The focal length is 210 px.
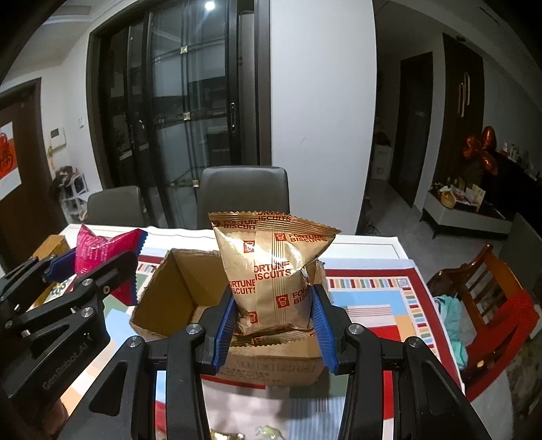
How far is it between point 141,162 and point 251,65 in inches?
45.39

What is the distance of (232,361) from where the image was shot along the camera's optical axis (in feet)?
0.607

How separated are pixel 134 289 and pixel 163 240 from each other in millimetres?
518

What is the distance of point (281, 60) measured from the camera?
2.757ft

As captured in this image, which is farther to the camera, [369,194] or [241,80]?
[369,194]

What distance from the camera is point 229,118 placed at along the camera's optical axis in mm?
1145

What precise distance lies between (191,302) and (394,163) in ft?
11.101

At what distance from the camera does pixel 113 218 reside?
27.45 inches

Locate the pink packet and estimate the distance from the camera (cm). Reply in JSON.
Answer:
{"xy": [102, 250], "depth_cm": 10.3}

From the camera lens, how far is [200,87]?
3.425ft

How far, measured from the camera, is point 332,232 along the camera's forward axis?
10.7 centimetres

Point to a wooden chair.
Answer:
(488, 291)

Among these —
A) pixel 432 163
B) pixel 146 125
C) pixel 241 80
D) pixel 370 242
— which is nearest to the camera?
pixel 370 242

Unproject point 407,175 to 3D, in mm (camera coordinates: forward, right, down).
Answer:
(2414, 1866, -799)

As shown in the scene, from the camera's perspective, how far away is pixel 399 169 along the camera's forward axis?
264.9 cm

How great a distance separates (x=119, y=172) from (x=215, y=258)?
1988 mm

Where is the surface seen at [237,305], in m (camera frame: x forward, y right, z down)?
(0.101, -0.019, 0.037)

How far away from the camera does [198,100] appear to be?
1.097 m

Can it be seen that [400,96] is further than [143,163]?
Yes

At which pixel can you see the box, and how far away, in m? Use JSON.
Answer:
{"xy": [176, 284], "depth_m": 0.313}
